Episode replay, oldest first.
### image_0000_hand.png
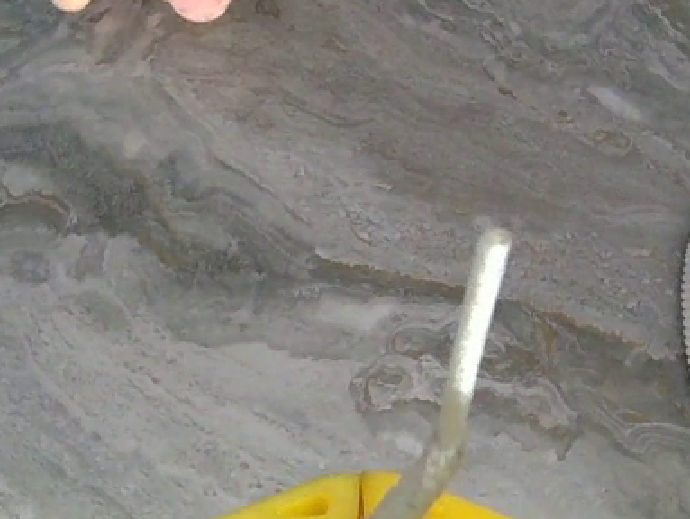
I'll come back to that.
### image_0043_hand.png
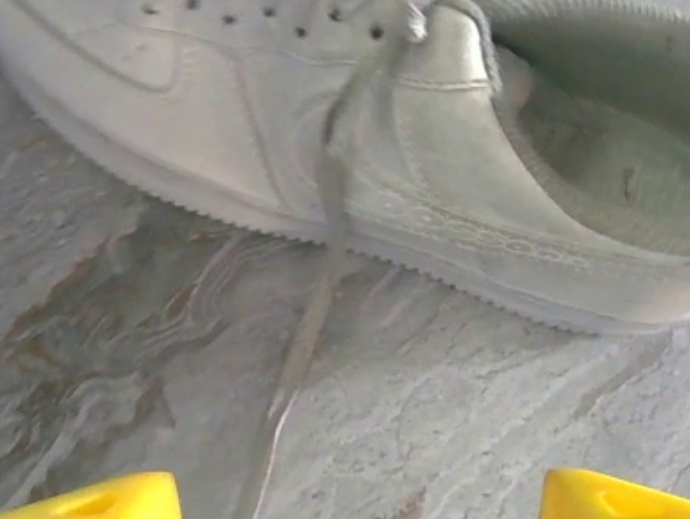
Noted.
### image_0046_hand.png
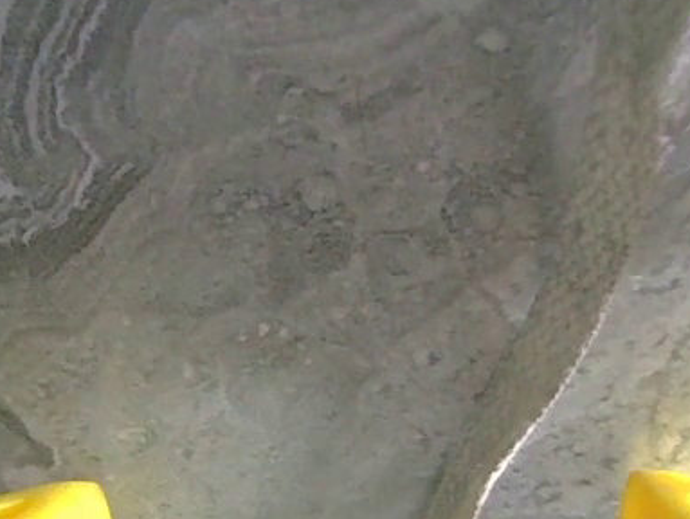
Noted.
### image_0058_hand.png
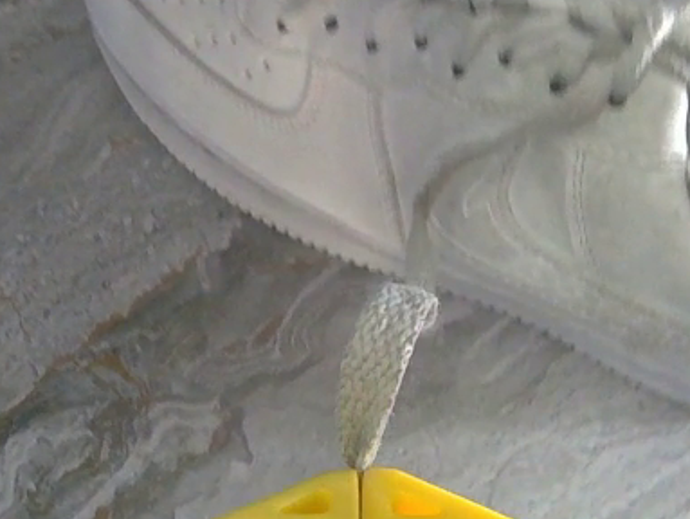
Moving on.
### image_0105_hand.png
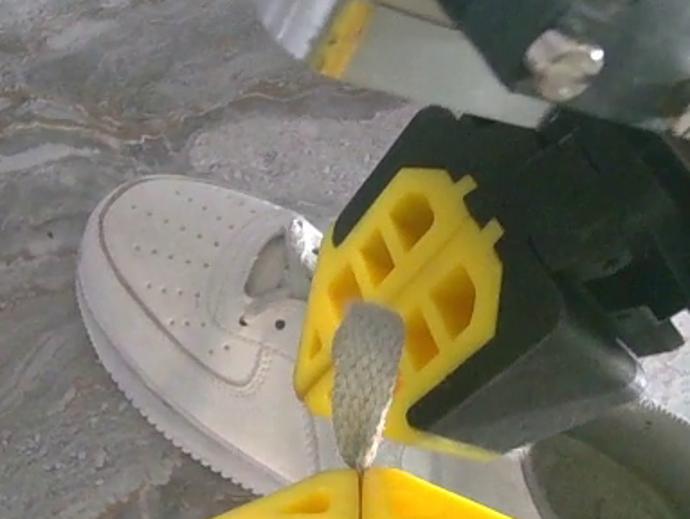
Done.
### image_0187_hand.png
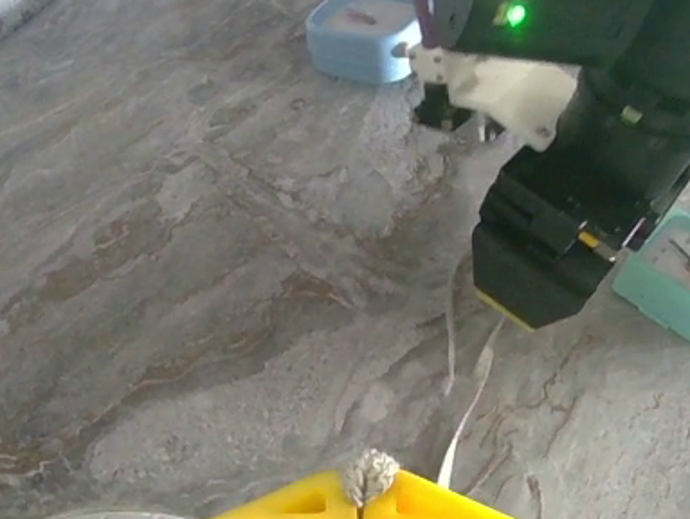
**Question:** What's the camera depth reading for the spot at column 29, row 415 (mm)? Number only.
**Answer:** 377

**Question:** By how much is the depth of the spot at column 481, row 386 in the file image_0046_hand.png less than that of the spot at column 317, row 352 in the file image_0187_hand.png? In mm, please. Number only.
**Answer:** 312

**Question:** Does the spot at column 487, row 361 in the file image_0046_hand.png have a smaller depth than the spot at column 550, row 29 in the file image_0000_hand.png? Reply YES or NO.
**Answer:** YES.

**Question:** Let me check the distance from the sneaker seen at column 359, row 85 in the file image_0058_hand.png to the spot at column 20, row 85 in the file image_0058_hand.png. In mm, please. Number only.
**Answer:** 142

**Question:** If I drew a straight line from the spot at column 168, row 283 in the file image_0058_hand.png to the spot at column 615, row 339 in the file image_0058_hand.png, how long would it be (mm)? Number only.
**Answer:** 144

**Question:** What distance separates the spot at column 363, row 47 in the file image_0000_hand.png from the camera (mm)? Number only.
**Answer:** 385

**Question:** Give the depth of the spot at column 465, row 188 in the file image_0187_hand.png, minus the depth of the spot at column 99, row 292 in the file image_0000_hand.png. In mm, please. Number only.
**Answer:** 166

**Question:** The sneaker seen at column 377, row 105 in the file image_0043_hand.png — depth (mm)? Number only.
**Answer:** 181

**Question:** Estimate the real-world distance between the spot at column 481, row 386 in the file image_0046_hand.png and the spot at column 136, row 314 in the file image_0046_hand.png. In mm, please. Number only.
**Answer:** 43

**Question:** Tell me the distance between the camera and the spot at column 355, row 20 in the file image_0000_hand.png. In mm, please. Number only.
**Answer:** 391

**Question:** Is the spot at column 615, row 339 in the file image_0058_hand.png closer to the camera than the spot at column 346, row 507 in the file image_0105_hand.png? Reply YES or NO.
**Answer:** NO.

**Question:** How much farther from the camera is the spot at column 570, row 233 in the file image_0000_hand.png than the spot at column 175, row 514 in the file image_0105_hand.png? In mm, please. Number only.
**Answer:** 74

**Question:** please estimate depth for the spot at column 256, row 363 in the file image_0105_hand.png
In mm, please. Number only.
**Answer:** 261

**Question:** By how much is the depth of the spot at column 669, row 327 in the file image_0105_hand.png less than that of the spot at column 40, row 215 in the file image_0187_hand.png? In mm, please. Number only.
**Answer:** 334

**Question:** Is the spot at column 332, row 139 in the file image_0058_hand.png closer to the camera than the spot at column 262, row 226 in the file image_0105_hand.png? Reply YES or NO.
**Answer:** YES.

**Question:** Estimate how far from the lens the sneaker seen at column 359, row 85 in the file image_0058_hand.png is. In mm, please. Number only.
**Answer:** 185

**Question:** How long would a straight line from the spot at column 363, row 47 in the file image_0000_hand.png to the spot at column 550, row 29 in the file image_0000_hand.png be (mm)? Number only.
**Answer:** 113

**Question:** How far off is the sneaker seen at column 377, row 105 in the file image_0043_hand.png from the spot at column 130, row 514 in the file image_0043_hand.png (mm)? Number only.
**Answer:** 128

